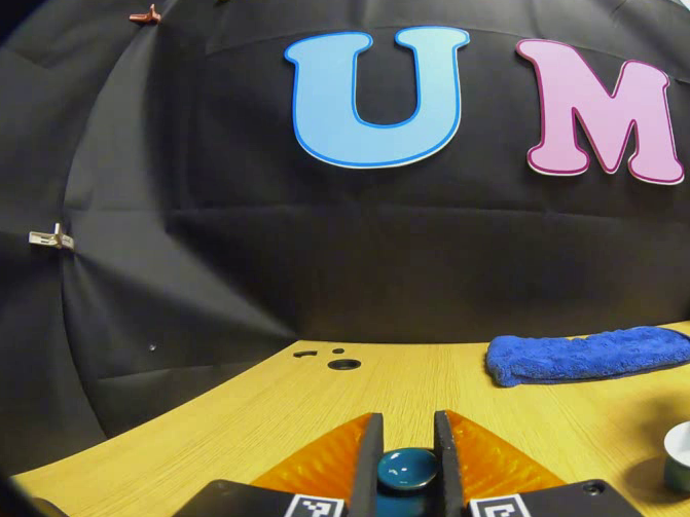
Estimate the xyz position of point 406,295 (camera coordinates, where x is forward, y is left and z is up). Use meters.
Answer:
(0.584, -0.111, -0.076)

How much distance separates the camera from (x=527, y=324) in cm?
54.3

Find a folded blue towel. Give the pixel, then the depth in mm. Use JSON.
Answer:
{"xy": [592, 355], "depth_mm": 366}

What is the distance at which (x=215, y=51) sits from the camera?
1.764 feet

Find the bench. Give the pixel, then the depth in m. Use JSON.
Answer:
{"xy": [411, 391], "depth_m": 0.397}

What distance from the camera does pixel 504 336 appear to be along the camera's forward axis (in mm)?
539

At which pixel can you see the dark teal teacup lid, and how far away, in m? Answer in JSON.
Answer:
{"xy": [406, 470], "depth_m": 0.095}

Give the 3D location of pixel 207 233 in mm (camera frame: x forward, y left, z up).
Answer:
(610, 274, 55)

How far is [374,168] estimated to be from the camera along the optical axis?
0.53 metres

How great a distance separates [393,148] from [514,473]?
52.4 cm

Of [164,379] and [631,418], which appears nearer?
[631,418]

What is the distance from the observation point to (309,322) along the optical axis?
0.65m

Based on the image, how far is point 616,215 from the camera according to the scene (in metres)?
0.45

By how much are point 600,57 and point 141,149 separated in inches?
36.10

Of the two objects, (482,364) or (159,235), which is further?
(159,235)

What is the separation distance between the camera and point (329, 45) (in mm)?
490

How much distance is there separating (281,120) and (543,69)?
1.600ft

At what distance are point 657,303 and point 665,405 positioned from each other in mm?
400

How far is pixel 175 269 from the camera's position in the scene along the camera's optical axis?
1.869 ft

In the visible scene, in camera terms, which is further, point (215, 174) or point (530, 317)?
point (215, 174)
